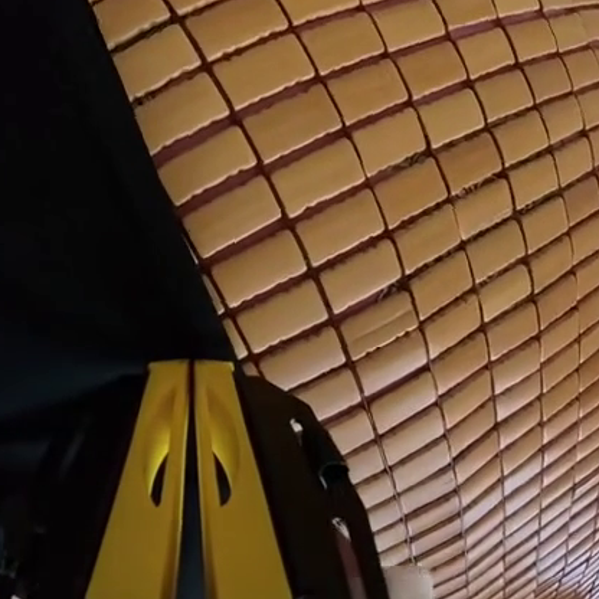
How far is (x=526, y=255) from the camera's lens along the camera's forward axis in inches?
8.73

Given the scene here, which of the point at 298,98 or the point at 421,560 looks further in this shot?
the point at 421,560

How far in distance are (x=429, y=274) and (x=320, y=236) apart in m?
0.06

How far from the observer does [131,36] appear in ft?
0.46

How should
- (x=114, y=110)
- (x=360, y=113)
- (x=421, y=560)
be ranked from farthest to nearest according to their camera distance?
(x=421, y=560) > (x=360, y=113) > (x=114, y=110)

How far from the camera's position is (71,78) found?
13.1cm

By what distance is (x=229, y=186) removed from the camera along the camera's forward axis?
168mm

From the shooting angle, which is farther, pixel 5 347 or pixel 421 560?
pixel 421 560

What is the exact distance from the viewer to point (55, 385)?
6.10 inches

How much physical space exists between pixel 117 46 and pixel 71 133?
4.3cm

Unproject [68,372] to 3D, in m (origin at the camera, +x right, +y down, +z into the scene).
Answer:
(-0.101, 0.031, 0.156)

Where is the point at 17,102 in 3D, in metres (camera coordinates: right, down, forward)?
(-0.105, -0.084, 0.126)

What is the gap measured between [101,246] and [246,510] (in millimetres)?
125

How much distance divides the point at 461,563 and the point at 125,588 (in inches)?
12.66

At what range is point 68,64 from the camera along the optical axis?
12.9cm

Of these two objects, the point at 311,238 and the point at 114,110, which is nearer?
the point at 114,110

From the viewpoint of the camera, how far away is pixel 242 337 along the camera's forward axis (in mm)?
184

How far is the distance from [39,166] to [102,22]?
0.07 m

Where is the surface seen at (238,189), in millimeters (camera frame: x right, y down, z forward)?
(-24, -47, 169)

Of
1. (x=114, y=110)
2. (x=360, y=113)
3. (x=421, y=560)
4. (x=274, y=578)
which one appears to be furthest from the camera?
(x=421, y=560)

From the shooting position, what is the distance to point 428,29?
177 millimetres

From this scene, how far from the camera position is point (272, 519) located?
6.8 centimetres

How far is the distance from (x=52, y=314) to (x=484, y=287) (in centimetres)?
21.8
